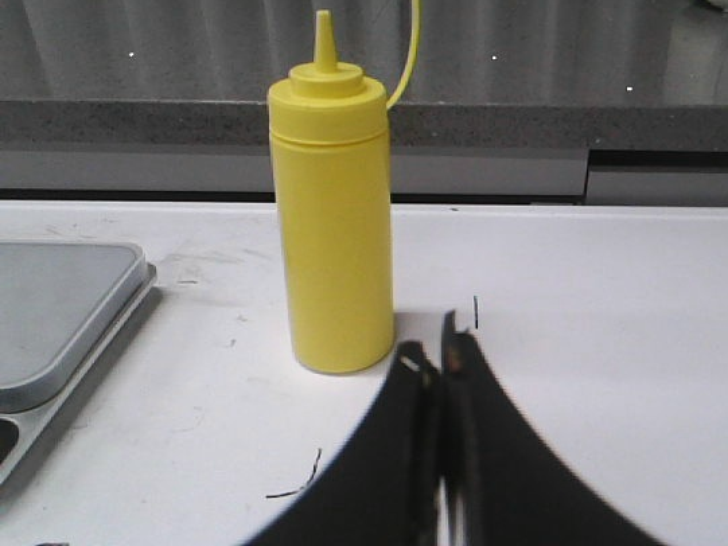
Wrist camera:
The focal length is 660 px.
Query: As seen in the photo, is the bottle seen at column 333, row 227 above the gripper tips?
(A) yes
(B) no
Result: A
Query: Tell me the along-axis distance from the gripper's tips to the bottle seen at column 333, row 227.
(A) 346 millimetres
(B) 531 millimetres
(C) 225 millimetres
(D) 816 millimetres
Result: C
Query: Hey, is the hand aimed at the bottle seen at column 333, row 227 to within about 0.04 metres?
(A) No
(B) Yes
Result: A
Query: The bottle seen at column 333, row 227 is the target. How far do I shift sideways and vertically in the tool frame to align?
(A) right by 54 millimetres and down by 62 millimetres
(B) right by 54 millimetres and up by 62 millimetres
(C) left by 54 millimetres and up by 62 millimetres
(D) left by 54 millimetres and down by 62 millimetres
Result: D
